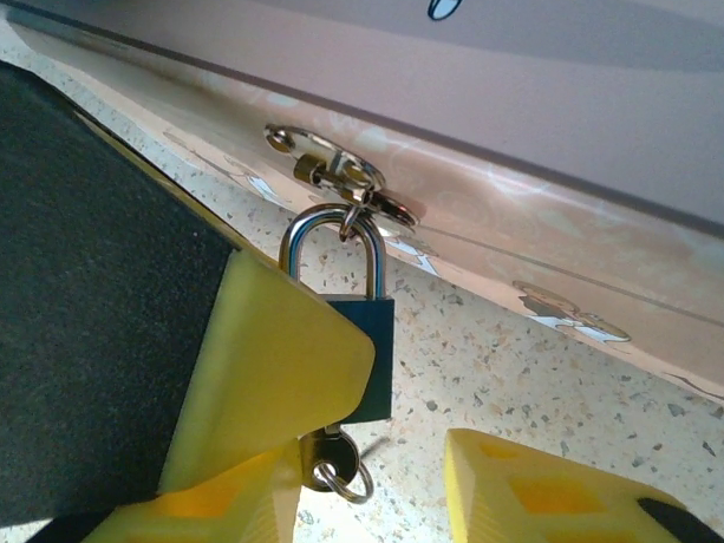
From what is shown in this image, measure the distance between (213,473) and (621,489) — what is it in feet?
0.198

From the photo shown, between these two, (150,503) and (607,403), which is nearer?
(150,503)

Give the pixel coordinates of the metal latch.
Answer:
(338,181)

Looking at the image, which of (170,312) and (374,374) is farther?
(374,374)

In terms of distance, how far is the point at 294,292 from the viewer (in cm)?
6.7

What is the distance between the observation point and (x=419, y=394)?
0.517 feet

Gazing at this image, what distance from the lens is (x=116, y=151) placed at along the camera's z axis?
5.5 cm

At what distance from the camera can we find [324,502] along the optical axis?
0.537 ft

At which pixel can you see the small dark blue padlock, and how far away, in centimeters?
(382, 375), 10.5 centimeters

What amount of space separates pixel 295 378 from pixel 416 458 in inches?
3.86

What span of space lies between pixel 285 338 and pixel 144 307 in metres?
0.020

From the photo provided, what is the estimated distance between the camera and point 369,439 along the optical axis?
16.2cm

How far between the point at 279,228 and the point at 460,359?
9.0 centimetres

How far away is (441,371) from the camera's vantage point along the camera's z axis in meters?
0.156

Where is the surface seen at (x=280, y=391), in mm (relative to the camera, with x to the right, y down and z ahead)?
(-12, 18, 71)

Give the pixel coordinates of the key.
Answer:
(334, 455)

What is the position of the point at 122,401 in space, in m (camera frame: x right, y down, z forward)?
(-0.029, 0.016, 0.055)

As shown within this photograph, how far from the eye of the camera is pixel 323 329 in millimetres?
76

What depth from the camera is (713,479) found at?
0.406 ft

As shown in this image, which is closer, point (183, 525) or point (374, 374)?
point (183, 525)
